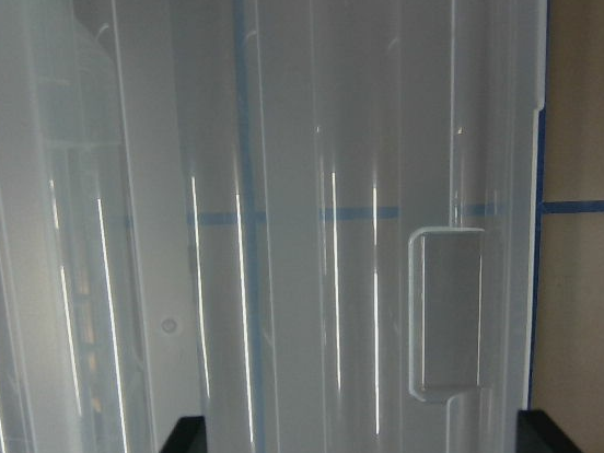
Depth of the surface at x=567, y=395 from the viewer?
Its depth is about 44.9 centimetres.
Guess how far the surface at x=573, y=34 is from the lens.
The camera is 40.2 centimetres from the surface at x=573, y=34.
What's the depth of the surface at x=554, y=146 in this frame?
Approximately 41.5 centimetres.
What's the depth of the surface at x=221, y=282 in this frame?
It's about 43.0 centimetres away.
